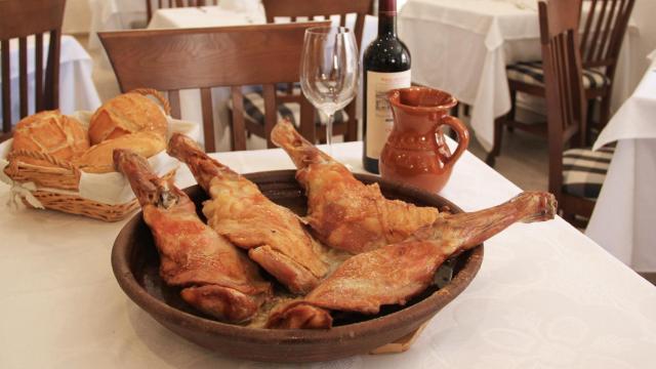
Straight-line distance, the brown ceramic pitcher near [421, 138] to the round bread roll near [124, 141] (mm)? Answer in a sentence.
A string stretched from the brown ceramic pitcher near [421, 138] to the round bread roll near [124, 141] would measure 426mm.
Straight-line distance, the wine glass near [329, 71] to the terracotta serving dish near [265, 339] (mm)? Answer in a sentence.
A string stretched from the wine glass near [329, 71] to the terracotta serving dish near [265, 339] would measure 611mm.
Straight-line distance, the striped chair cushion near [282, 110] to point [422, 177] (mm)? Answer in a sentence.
A string stretched from the striped chair cushion near [282, 110] to point [422, 177] would measure 1462mm.
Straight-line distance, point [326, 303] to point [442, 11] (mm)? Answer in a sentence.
A string stretched from point [326, 303] to point [442, 11] would measure 2722mm.
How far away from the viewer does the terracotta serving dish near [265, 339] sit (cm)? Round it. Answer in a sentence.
The distance between the lens and the terracotta serving dish near [265, 339] is 96cm.
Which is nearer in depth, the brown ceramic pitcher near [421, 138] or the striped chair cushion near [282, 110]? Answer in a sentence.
Of the striped chair cushion near [282, 110] and the brown ceramic pitcher near [421, 138], the one nearer the lens is the brown ceramic pitcher.
